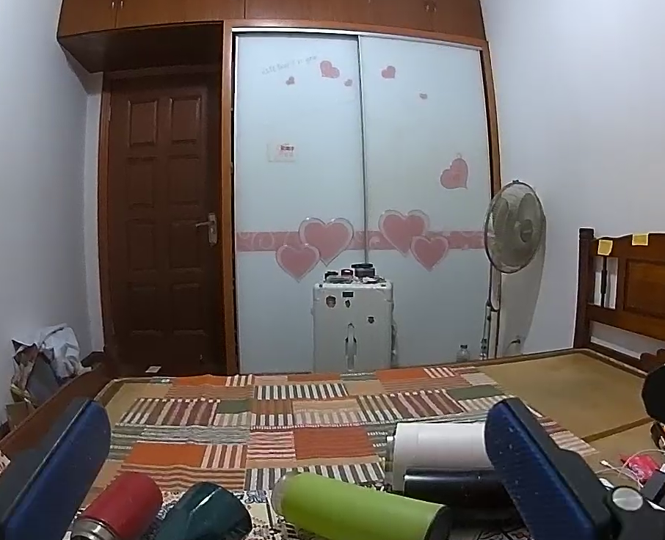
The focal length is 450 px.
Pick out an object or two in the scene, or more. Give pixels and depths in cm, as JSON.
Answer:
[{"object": "red flask", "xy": [117, 517], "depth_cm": 33.8}, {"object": "lime green bottle", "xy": [362, 519], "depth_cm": 36.3}, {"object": "dark green cup", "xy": [201, 529], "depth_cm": 32.9}]

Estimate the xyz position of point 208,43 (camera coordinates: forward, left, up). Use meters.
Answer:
(2.407, 0.727, 1.371)

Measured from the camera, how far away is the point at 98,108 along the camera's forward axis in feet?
8.680

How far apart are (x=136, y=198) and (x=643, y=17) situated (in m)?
2.952

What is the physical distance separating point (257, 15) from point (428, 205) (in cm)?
141.8

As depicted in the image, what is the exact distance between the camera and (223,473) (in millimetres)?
861

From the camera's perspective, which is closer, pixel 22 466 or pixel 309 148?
pixel 22 466

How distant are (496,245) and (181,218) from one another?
6.339 ft

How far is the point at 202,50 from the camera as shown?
2490mm

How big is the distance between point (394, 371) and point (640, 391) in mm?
890

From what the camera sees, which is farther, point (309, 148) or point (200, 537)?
point (309, 148)

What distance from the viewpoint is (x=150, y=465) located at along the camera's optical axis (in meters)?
0.860

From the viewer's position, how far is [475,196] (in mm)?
2478

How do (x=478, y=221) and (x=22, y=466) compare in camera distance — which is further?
(x=478, y=221)

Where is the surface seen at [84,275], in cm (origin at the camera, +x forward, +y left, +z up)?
(267.6, 163.5, -3.4)

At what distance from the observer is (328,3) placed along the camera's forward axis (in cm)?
223.5

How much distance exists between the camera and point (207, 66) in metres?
2.749

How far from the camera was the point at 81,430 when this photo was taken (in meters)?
0.088
